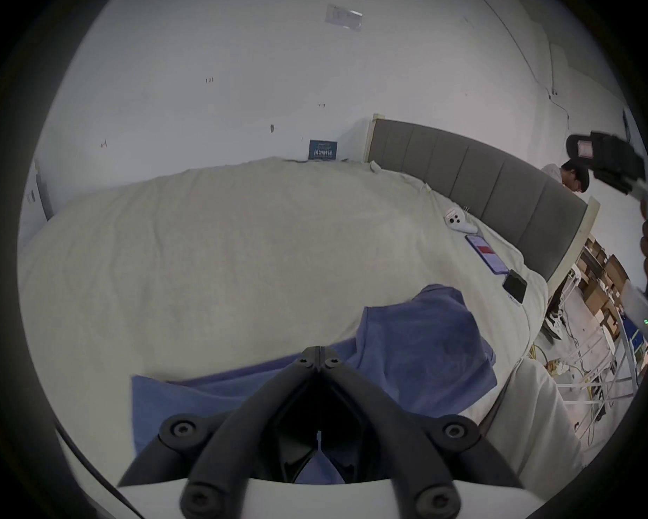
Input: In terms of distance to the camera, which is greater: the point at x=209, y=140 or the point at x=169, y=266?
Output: the point at x=209, y=140
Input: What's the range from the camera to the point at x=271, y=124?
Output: around 87.1 cm
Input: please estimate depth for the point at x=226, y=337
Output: around 20.4 cm
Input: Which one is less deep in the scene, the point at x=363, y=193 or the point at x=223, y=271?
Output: the point at x=223, y=271
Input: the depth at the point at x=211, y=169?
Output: around 74.4 cm
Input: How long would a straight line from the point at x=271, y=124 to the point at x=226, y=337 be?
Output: around 105.8 cm
